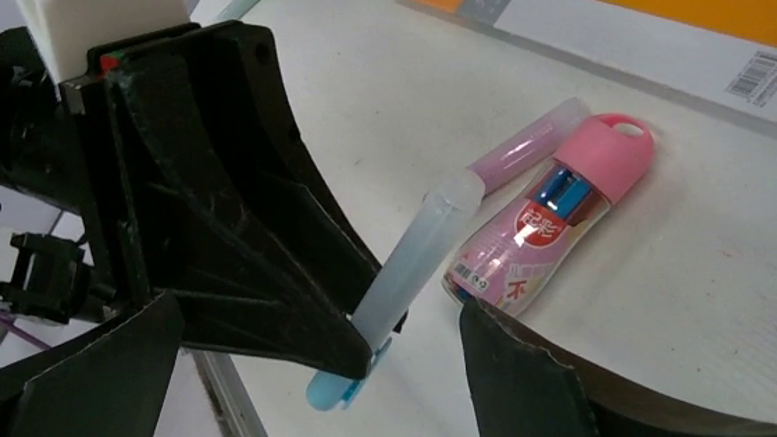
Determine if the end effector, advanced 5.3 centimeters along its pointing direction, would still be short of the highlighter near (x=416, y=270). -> no
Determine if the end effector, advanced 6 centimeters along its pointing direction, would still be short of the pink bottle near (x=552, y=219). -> yes
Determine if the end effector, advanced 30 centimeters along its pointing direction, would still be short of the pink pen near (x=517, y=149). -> no
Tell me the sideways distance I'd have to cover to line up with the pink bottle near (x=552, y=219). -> 11.5 centimeters right
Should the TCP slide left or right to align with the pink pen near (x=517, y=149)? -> right
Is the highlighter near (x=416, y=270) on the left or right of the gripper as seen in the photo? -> right
